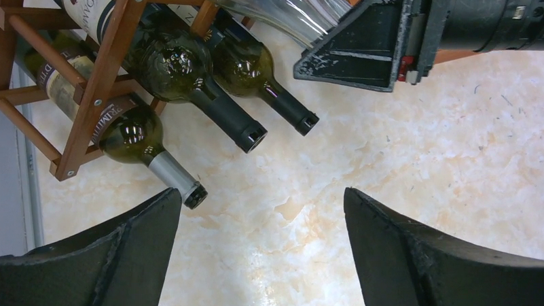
[request] If the hand sits mid-frame, which side of it, left or right, has more room to spare because of the wine rack seen at column 17, row 20?
[reply] right
[request] Which side of the image centre has room free of the wine bottle seen at column 127, row 135, left or right?
[reply] right
[request] If the robot kept only the right half of the image, would the wine bottle seen at column 127, row 135 still be visible?
[reply] no
